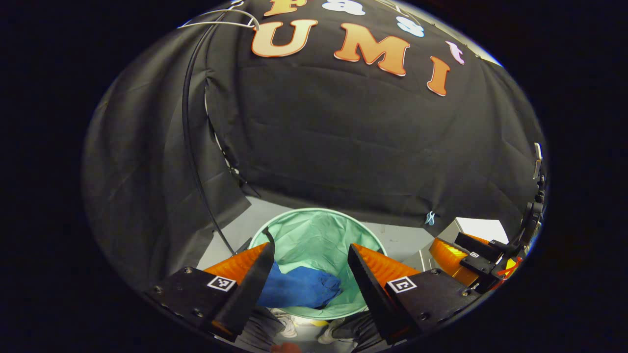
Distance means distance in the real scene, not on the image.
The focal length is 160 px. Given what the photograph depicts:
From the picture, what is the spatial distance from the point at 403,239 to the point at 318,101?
130.2cm

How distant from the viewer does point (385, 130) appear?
2.308ft

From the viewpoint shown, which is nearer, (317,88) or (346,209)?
(317,88)

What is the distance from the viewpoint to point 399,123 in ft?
2.177

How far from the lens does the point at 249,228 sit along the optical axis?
2.872 feet

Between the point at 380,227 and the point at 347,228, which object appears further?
the point at 380,227

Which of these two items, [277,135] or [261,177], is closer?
[277,135]

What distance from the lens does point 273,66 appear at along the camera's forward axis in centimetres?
56.7

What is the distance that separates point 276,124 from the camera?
77.6 centimetres

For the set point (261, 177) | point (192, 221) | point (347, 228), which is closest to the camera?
point (347, 228)

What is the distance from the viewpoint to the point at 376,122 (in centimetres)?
68.6

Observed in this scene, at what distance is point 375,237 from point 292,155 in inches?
25.55

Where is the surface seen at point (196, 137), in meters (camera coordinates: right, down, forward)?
(-0.642, -0.260, 0.663)

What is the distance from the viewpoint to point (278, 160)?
2.990 feet

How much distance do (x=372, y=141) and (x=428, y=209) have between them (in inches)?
33.81

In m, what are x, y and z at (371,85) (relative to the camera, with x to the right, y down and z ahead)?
(0.269, -0.495, 0.569)

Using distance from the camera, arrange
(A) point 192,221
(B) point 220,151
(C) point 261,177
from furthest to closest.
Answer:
1. (C) point 261,177
2. (B) point 220,151
3. (A) point 192,221

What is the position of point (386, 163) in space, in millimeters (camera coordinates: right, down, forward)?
(419, -100, 821)

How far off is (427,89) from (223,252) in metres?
1.482

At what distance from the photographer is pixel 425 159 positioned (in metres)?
0.762

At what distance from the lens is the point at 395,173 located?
2.797 feet

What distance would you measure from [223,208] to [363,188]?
91.4 centimetres

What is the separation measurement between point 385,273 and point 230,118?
1000 millimetres
